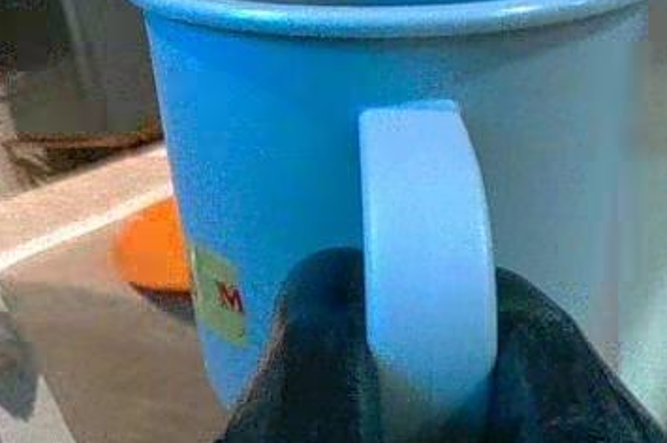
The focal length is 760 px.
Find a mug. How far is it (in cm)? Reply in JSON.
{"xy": [404, 92], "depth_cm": 9.3}
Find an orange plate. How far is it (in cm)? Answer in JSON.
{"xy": [141, 269], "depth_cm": 55.4}
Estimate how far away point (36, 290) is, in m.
0.56
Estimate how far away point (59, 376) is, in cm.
57.4
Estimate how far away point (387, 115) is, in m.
0.09
